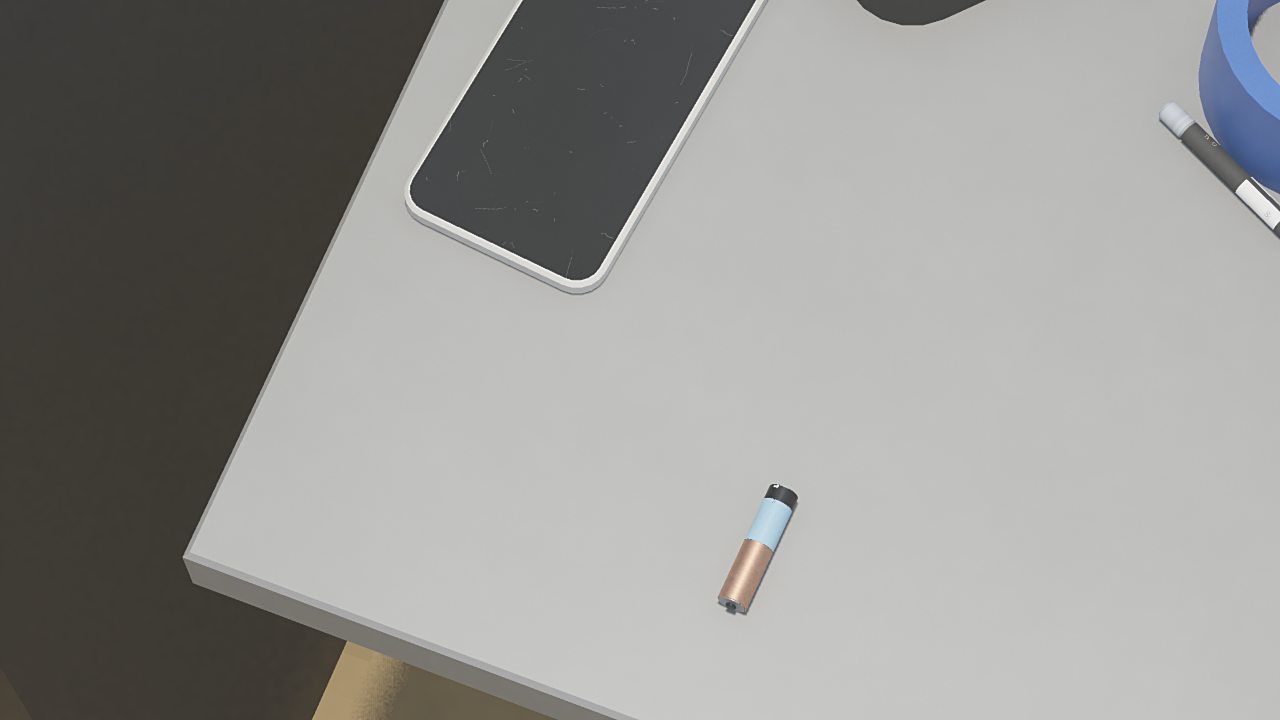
Work out how far point x=155, y=156 is from the camera's viewpoint.
(A) 3 ft
(B) 4 ft
B
Work out how far the battery at x=757, y=548 is from the camera's viewpoint.
(A) 5 ft
(B) 7 ft
(C) 4 ft
(D) 10 ft
C
Work out how far point x=229, y=615 is from the camera's viewpoint.
(A) 25 ft
(B) 12 ft
(C) 6 ft
(D) 3 ft
C
Work out how far point x=378, y=99 is from the camera's viewpoint.
(A) 5 ft
(B) 11 ft
(C) 3 ft
(D) 24 ft
A
Work out how far point x=370, y=642 is from the camera's viewpoint.
(A) 4 ft
(B) 7 ft
(C) 2 ft
A
